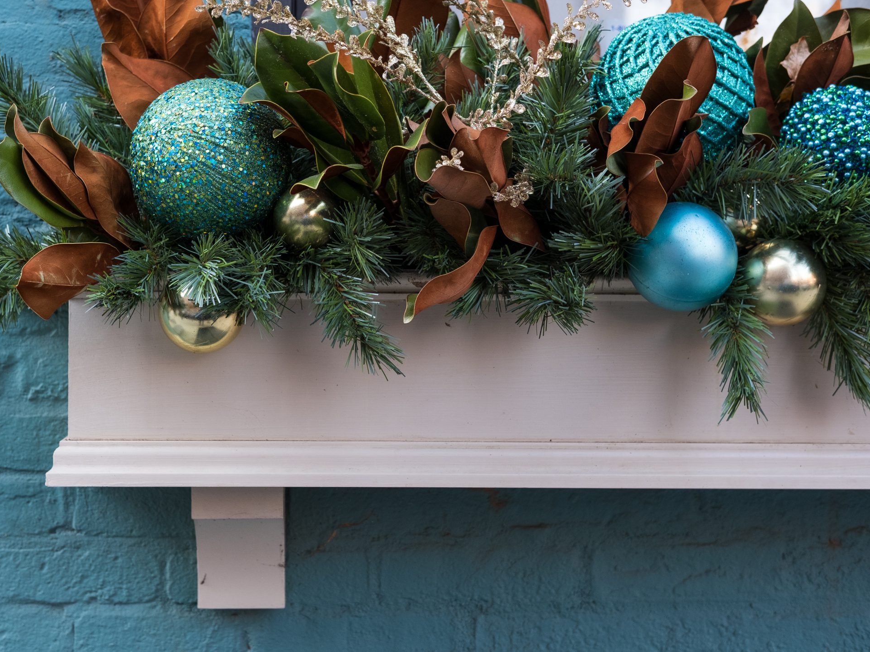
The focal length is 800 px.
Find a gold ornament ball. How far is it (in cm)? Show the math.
Pixel: (784, 281)
Opposite edges: (769, 240), (801, 322)
Apparent size = sqrt((801 - 769)^2 + (322 - 240)^2) = 88 px
Real size: about 7.5 cm
Distance from the camera = focal length * real size / apparent size = 800 * 7.5 / 88 = 68.2 cm
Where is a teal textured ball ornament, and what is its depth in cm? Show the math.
Pixel: (207, 159)
Opposite edges: (131, 140), (287, 180)
Apparent size = sqrt((287 - 131)^2 + (180 - 140)^2) = 161 px
Real size: about 13.9 cm
Distance from the camera = focal length * real size / apparent size = 800 * 13.9 / 161 = 69.1 cm
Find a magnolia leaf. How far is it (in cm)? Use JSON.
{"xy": [179, 18], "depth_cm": 80.4}
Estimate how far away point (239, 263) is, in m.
0.681
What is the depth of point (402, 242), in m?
0.729
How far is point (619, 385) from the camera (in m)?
0.767
